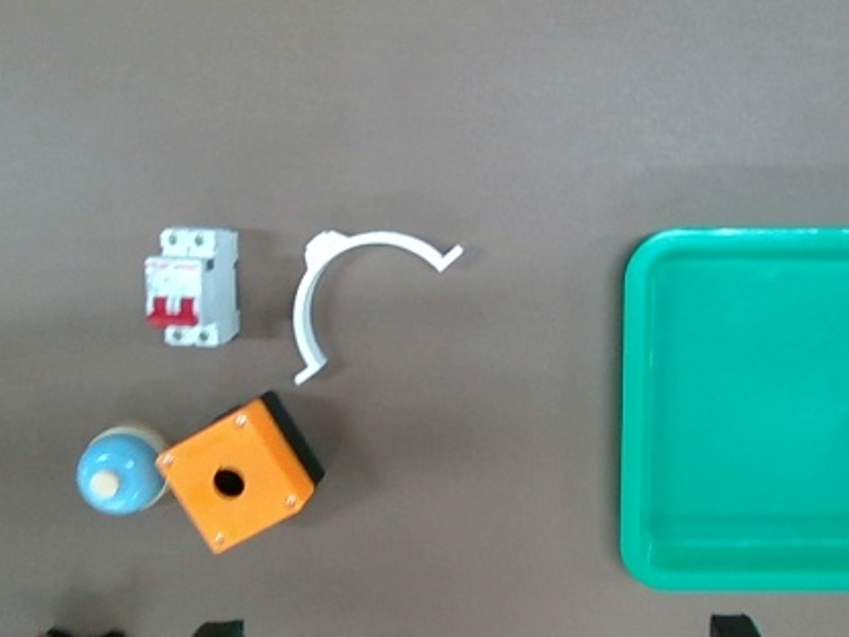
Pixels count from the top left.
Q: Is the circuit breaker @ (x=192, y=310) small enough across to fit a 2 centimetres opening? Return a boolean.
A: false
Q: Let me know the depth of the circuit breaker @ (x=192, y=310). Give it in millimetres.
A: That's 502 millimetres.
